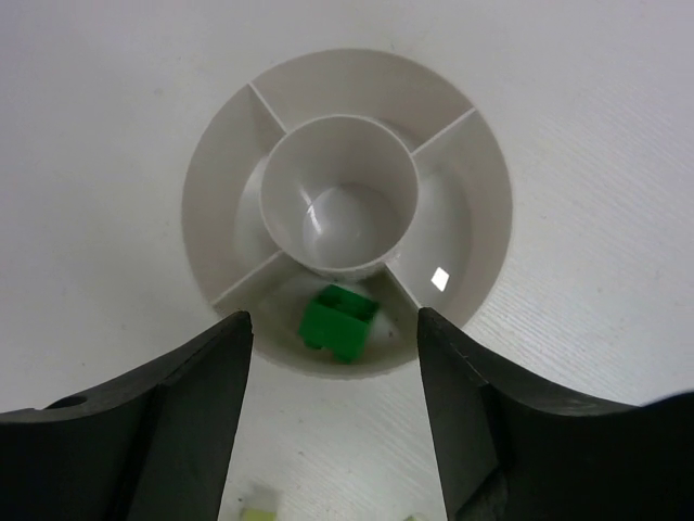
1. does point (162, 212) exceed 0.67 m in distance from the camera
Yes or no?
no
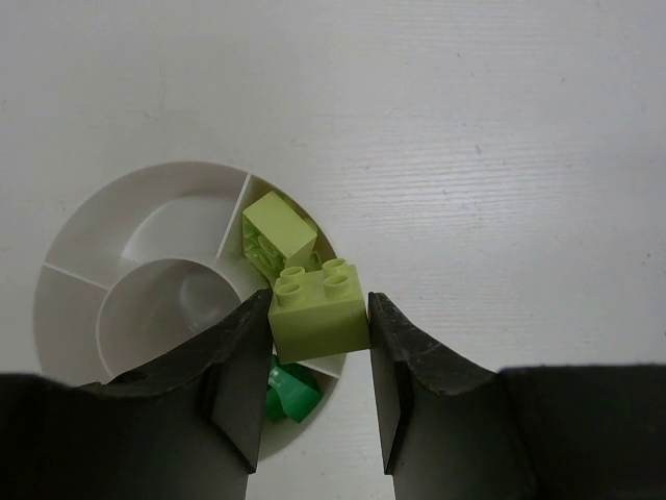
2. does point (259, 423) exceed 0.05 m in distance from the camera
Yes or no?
yes
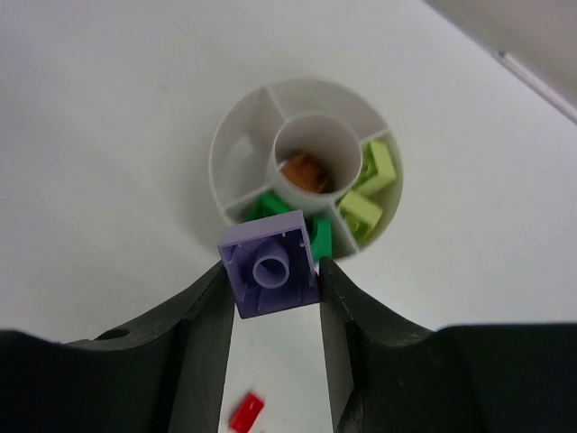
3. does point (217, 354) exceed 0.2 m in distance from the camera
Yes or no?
no
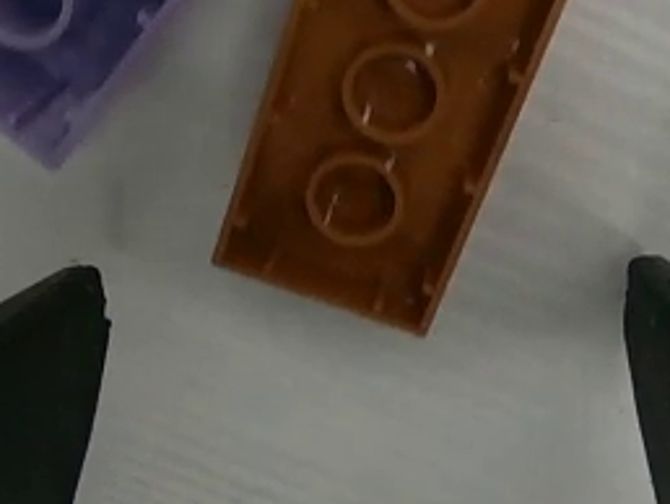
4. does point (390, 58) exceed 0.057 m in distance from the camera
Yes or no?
yes
